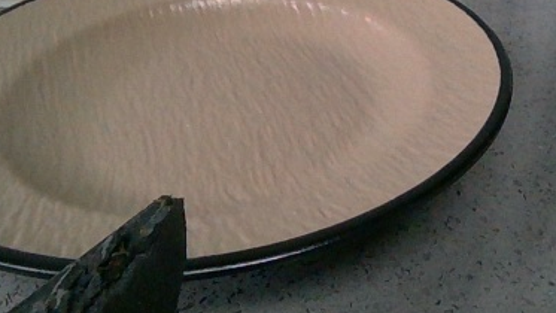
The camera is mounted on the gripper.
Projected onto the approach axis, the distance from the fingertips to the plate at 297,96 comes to 5.8 inches.
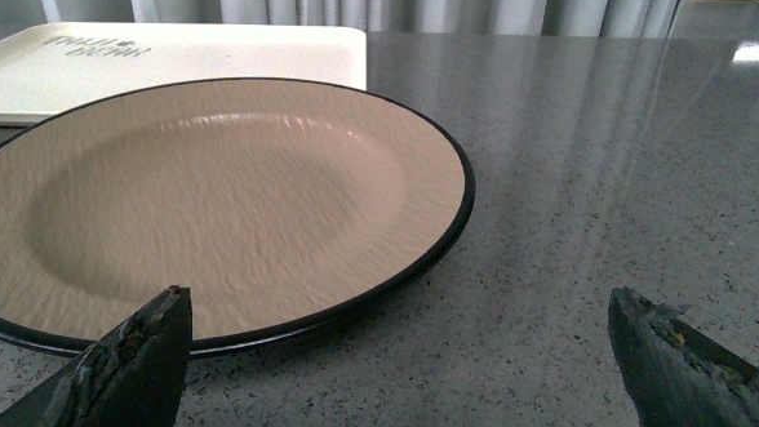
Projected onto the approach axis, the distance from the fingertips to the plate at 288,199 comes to 5.8 inches.
